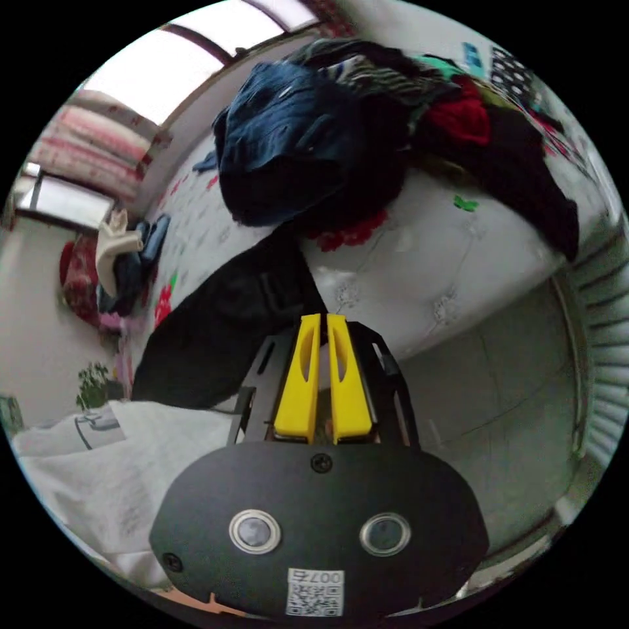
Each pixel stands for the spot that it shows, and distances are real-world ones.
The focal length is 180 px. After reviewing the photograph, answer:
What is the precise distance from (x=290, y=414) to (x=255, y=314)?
0.23m

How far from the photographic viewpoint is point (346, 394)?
0.230 feet

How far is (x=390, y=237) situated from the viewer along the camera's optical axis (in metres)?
0.21

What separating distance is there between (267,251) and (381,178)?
19.5 cm

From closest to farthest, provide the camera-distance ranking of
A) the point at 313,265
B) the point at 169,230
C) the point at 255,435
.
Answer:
1. the point at 255,435
2. the point at 313,265
3. the point at 169,230

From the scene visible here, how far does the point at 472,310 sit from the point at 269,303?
268 mm

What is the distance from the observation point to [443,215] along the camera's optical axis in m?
0.18

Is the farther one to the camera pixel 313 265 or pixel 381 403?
pixel 313 265

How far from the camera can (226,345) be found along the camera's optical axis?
30.8 cm

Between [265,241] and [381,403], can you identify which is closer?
[381,403]

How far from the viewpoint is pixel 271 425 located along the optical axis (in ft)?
0.20

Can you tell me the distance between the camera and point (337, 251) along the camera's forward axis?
0.771ft

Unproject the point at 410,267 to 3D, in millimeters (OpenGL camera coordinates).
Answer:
(109, 63, -193)

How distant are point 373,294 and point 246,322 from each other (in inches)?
7.85

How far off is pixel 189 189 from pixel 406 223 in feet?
3.01

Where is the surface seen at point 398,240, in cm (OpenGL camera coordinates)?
(10.0, 10.0, -20.2)

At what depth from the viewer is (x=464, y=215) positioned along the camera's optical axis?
0.16m

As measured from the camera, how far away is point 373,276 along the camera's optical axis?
0.21 metres

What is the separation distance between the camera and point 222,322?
0.31 metres

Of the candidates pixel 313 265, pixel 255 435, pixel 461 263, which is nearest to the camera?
pixel 255 435

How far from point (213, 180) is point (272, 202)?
526 mm

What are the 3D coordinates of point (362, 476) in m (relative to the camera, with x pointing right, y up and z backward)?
(0.013, -0.043, -0.040)
